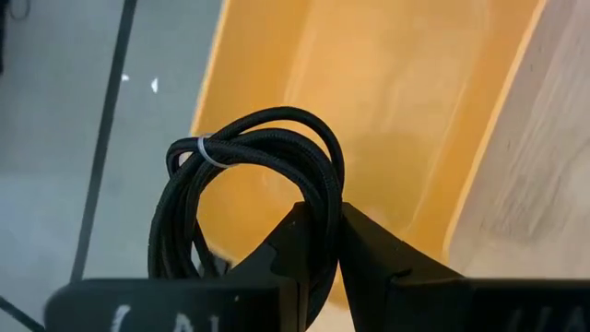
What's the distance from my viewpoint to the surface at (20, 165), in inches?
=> about 63.9 inches
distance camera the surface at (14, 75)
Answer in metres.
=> about 1.593 metres
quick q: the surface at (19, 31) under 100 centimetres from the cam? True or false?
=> false
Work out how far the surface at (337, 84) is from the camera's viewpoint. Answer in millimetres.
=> about 195 millimetres
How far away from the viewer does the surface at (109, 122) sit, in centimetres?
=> about 140.9 centimetres
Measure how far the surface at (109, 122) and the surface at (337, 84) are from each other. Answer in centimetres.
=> about 153.3 centimetres
